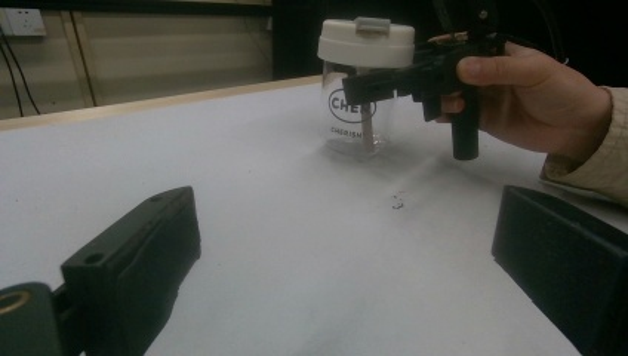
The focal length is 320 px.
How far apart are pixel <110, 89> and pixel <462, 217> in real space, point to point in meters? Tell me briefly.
1.533 m or so.
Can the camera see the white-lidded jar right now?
Yes.
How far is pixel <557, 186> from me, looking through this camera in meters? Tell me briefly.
The depth is 0.311 m.
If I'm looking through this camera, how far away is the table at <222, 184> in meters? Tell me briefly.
Estimated at 0.265 m.
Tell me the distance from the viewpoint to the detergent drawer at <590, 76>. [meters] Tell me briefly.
I can't spot any detergent drawer.
